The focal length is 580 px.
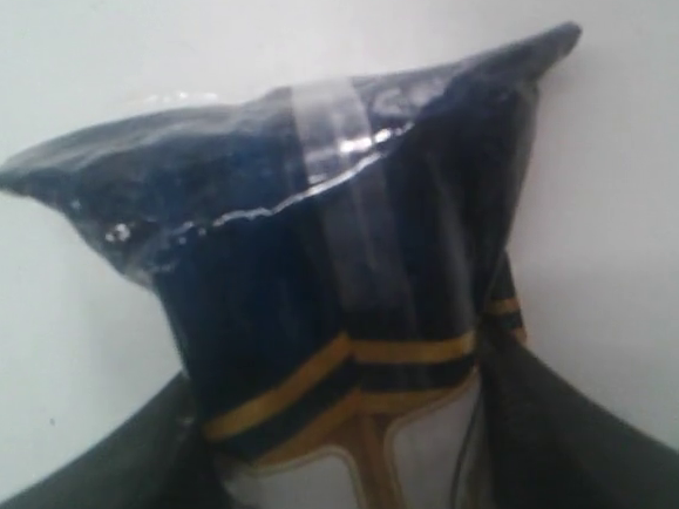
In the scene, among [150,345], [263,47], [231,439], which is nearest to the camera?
[231,439]

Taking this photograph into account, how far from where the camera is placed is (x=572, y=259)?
0.376 feet

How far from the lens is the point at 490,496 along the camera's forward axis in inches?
3.93

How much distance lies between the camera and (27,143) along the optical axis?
11.5cm

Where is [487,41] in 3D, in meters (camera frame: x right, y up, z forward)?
(0.027, 0.039, 0.103)

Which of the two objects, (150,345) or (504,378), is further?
(150,345)

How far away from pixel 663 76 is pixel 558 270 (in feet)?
0.132

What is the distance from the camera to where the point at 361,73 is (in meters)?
0.107

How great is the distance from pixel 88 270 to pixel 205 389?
5.6 cm

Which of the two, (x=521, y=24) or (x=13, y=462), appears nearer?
(x=521, y=24)

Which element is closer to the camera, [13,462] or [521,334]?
[521,334]

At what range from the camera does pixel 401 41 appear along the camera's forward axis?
0.104 m

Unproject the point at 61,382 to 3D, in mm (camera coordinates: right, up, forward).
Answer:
(-61, -28, 131)

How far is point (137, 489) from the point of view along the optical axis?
0.070 metres

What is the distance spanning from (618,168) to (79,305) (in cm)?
11.2

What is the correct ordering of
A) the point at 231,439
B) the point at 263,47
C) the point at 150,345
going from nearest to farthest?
the point at 231,439 → the point at 263,47 → the point at 150,345

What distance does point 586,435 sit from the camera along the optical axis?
0.077m

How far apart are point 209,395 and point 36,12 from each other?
80 mm

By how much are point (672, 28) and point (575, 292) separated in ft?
0.169

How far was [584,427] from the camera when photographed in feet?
0.259

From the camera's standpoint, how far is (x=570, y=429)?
0.258ft

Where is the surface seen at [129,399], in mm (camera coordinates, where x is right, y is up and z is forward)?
(-46, -32, 131)

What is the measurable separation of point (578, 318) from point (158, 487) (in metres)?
0.085
